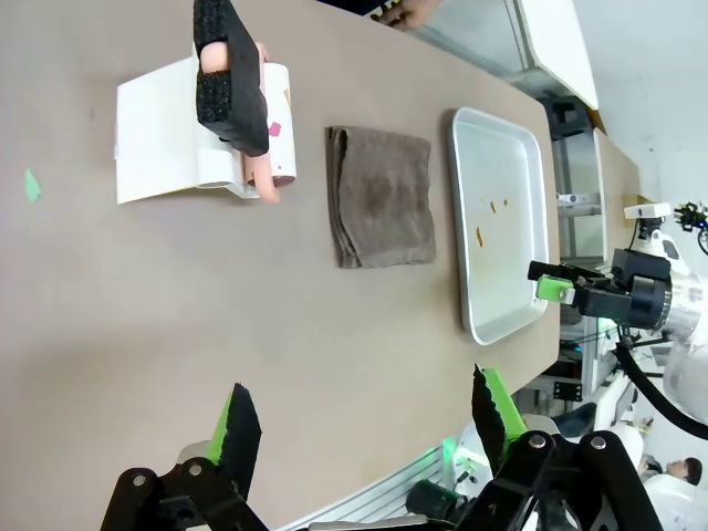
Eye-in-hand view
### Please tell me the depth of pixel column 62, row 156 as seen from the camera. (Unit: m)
Roughly 0.240 m.

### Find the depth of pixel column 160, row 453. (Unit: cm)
30.1 cm or so.

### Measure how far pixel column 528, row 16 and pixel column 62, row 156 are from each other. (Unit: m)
About 1.093 m, straight-line.

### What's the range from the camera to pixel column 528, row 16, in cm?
83.2 cm.

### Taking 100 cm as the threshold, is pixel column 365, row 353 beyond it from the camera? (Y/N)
N

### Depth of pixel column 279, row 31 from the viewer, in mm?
363 mm, roughly.

